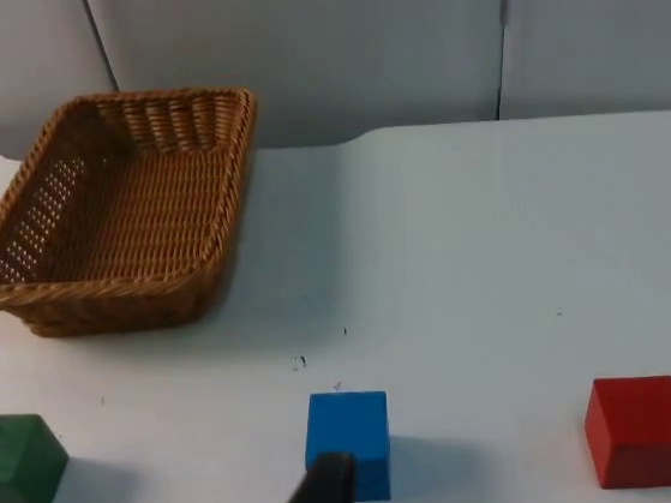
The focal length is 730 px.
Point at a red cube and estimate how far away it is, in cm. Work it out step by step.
Position in the image: (641, 431)
Opposite edges: (638, 377), (643, 488)
Span in the image = √((643 - 638)² + (488 - 377)²) = 111 px
Actual span ≈ 6.8 cm
Depth = focal length × actual span / span in the image = 730 × 6.8 / 111 = 44.7 cm
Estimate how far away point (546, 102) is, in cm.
78.8
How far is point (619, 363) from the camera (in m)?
0.53
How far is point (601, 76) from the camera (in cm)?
76.5
